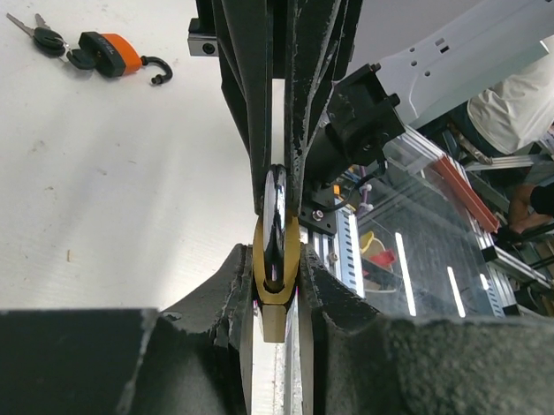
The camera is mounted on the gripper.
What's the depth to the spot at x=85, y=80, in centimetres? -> 33.0 cm.
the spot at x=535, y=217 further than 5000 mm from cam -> No.
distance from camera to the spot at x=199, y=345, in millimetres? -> 45 mm.
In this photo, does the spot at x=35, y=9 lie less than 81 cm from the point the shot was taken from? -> Yes.
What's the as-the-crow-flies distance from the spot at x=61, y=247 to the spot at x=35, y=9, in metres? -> 0.254 m.
